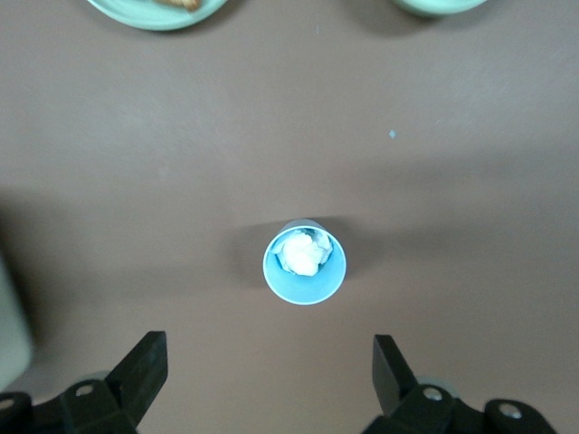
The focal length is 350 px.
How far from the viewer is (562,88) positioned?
371 millimetres

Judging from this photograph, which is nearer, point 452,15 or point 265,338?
point 452,15

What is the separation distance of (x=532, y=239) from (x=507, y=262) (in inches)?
1.50

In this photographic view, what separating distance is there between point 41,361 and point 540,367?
2.086ft

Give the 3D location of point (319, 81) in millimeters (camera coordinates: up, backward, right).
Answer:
(148, -371, 29)

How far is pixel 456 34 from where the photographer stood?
360 millimetres

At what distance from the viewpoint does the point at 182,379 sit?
17.67 inches

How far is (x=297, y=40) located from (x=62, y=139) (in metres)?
0.278

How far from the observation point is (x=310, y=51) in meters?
0.365

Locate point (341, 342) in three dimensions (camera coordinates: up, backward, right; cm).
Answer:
(-15.1, -43.6, 6.1)

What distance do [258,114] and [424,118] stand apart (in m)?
0.180

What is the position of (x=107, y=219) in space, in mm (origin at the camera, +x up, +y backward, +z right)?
(2, -404, -215)

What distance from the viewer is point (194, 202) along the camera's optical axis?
1.311 ft

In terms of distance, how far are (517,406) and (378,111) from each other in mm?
330

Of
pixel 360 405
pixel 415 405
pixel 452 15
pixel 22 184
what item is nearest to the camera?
pixel 415 405

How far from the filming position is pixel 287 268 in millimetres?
374

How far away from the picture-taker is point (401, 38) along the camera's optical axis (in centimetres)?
36.2

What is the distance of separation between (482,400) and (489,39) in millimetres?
434

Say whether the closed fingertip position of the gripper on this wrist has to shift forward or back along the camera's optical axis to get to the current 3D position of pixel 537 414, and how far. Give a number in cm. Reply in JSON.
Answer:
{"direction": "back", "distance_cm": 6.8}

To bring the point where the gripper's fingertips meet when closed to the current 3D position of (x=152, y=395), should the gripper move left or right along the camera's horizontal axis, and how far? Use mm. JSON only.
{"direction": "left", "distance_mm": 44}

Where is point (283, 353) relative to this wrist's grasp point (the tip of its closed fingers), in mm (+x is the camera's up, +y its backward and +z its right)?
(-104, -276, -1)

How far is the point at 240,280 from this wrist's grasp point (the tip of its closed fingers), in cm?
26.1

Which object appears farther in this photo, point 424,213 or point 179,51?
point 424,213

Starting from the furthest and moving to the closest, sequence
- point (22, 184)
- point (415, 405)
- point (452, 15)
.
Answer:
point (22, 184) > point (452, 15) > point (415, 405)

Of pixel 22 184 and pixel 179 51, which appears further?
pixel 22 184

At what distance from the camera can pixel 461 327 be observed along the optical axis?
43.1 centimetres

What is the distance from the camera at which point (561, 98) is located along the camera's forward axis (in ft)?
1.223
